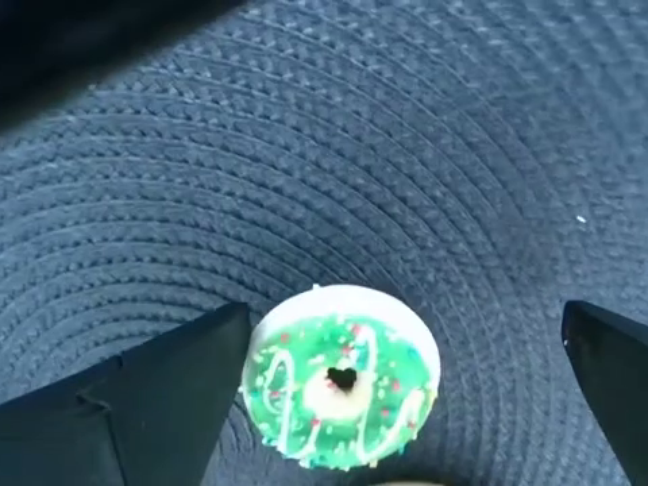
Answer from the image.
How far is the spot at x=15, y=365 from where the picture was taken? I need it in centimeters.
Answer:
Approximately 14.2 cm.
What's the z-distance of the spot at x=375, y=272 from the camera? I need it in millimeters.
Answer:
Approximately 119 mm.
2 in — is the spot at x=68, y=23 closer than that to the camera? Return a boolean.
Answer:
False
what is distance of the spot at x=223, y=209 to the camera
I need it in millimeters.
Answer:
The spot at x=223, y=209 sits about 117 mm away.
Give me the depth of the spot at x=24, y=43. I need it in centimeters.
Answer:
About 10.6 cm.
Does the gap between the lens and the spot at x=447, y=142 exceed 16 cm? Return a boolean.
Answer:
False
